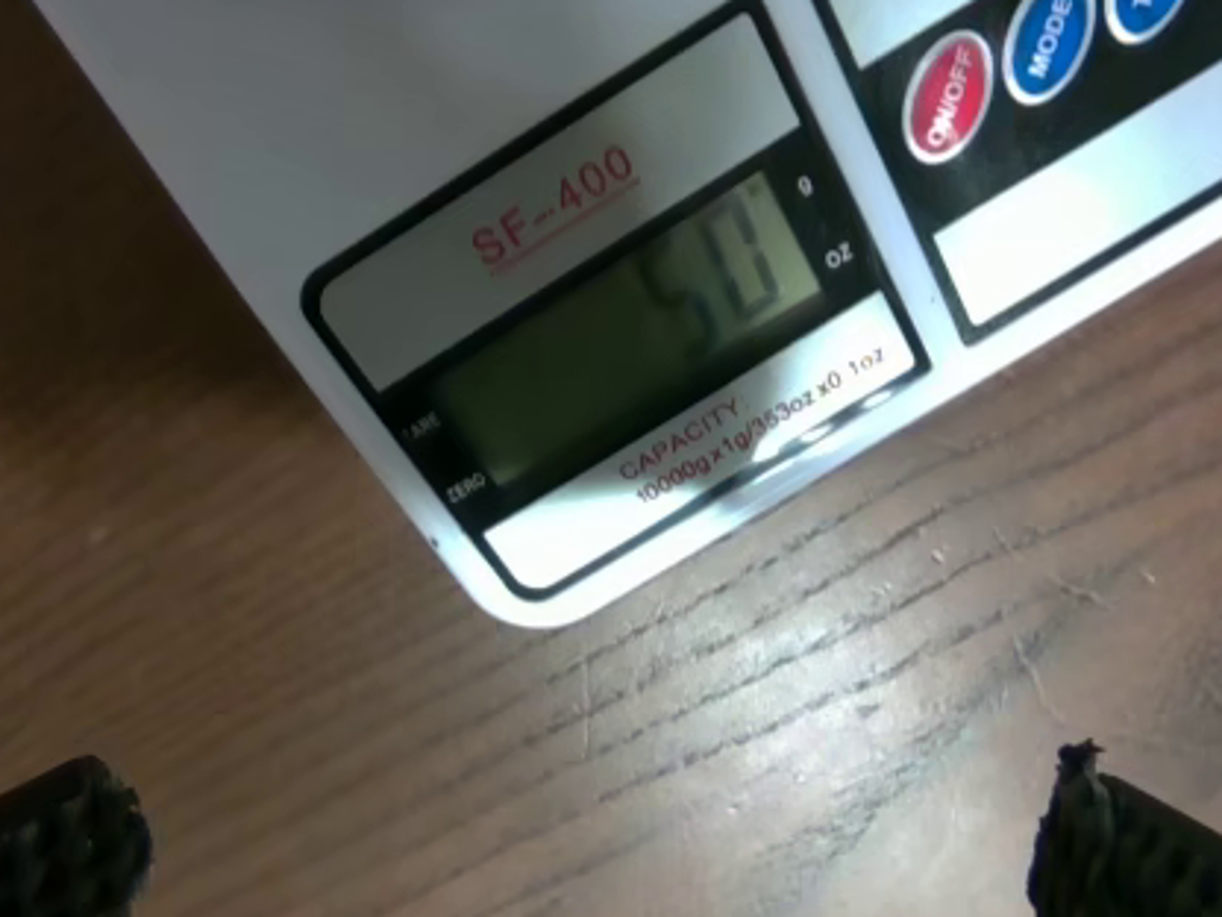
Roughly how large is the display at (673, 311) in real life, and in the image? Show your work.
True size: about 5.2 cm
Endpoints: (468, 442), (793, 235)
Size in pixels = sqrt((793 - 468)^2 + (442 - 235)^2) = 385 px
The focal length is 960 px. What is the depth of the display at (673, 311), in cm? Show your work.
Depth = focal length * true size / size in pixels = 960 * 5.2 / 385 = 13.0 cm
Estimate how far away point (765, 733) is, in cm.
16.8
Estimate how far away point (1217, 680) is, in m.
0.170
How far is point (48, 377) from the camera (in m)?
0.144
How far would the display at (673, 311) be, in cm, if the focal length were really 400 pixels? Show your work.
Depth = focal length * true size / size in pixels = 400 * 5.2 / 385 = 5.4 cm
